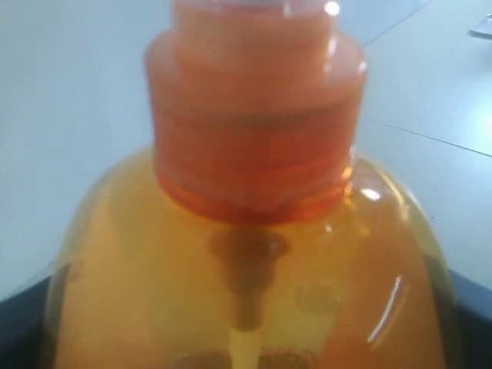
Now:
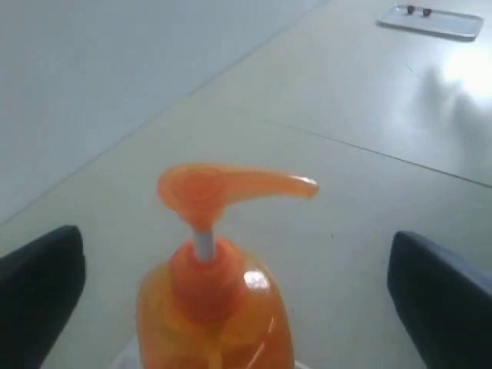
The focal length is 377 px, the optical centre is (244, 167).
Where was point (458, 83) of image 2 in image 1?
out of view
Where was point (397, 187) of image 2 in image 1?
[483, 193]
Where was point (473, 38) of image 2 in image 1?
out of view
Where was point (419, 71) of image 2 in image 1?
out of view
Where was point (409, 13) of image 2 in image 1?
out of view
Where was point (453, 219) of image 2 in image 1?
out of view
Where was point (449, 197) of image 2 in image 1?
out of view
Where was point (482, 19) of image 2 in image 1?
out of view
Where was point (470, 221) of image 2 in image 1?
out of view
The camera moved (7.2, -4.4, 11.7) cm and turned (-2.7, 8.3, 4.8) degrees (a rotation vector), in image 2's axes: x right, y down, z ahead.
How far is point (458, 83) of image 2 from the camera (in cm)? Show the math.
Match in image 1: out of view, so can't triangulate
Estimated depth ≈ 73.5 cm
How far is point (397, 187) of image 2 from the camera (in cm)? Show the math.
Match in image 1: (483, 193)
Lens distortion: small
Corrected for the turn = (483, 193) rotated by (2.7, -8.3, -4.8) degrees = (413, 158)
Parallax in y = 158 - 187 = -29 px
Pixels from centre = 158 - 167 = -9 px
Depth = (focal length * move down - pixels from centre * move ahead) / parallax = (377 * (-4.4) - (-9) * 11.7) / (-29) = (-1658.8 - (-105.3)) / (-29) = -1553.5 / (-29) = 53.6 cm
